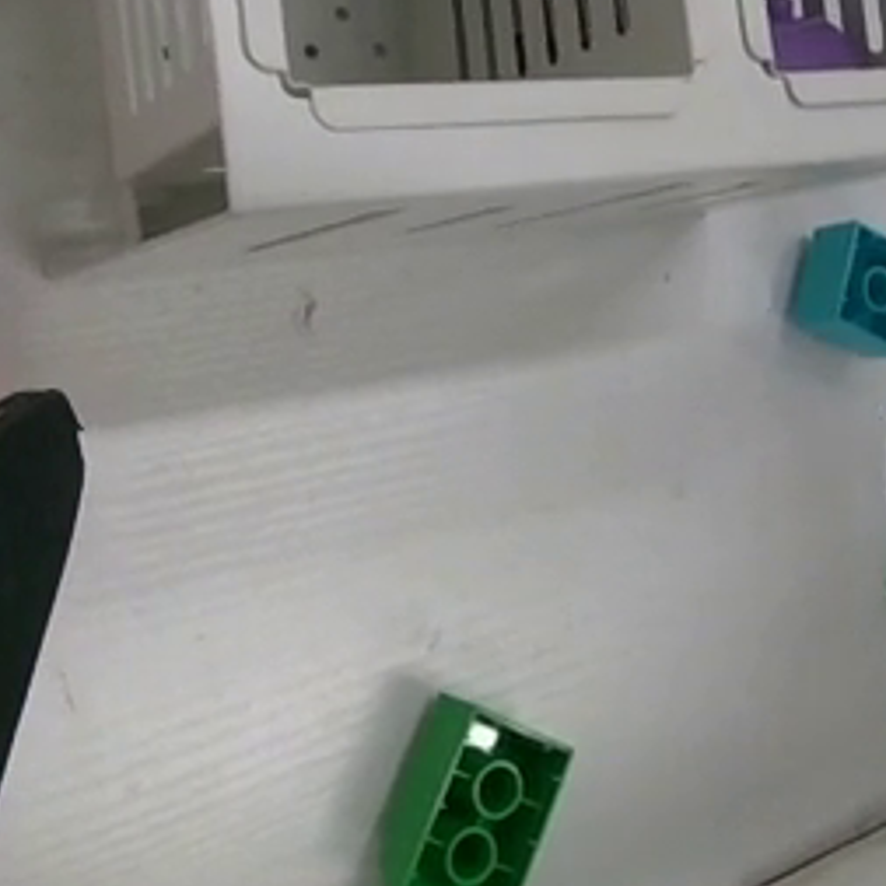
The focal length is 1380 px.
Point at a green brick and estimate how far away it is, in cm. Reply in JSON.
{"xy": [474, 796], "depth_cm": 32.3}
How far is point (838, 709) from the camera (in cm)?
40.9
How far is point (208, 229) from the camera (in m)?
0.216
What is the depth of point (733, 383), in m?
0.400
